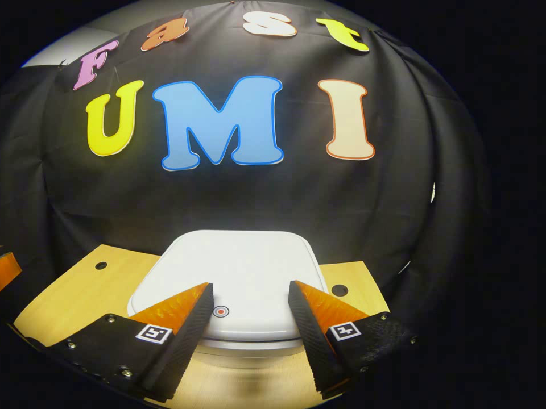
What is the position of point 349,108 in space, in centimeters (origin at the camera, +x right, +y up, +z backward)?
(23.0, 31.2, -42.7)

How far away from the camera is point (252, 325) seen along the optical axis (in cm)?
11.9

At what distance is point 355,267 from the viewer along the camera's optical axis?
1.914 feet

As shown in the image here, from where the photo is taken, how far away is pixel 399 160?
0.496 metres

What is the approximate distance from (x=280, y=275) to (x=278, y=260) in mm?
32

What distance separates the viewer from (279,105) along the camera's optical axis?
40.8 cm

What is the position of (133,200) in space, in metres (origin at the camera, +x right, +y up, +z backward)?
(-0.433, 0.018, -0.452)

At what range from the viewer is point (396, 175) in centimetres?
51.5

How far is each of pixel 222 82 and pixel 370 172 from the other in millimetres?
518

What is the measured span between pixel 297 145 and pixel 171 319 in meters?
0.475

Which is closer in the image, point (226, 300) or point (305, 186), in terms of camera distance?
point (226, 300)

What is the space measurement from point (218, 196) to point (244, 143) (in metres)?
0.178

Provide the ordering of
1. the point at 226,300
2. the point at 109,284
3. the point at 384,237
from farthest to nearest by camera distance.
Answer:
the point at 384,237, the point at 109,284, the point at 226,300

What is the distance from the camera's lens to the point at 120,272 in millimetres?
396

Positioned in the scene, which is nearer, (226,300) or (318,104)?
(226,300)

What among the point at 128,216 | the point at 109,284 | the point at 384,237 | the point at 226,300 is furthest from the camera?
the point at 384,237

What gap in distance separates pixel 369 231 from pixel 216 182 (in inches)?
21.27

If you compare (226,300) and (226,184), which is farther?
(226,184)

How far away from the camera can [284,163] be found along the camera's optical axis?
47.0 cm

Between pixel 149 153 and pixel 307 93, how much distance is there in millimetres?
477

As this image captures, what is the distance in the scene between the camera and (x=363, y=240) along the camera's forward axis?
59.7cm

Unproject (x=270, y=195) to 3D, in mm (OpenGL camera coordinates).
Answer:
(-6, 29, -499)

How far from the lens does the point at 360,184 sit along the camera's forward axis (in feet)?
1.700
